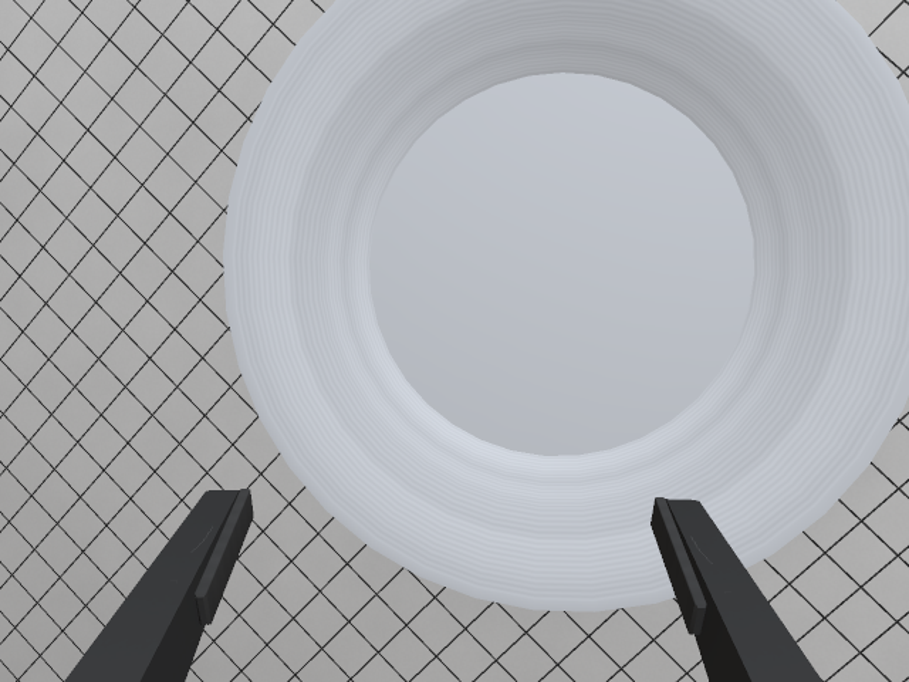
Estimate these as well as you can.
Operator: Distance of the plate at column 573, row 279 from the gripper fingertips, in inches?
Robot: 4.6 inches
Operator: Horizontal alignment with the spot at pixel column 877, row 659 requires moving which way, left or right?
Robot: right
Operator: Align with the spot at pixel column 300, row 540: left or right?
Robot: left
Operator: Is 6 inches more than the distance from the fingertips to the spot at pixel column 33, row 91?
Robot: nope
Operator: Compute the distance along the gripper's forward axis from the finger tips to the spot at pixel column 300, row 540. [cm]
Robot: 9.6 centimetres
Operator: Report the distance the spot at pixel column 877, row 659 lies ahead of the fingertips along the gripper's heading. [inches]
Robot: 2.3 inches
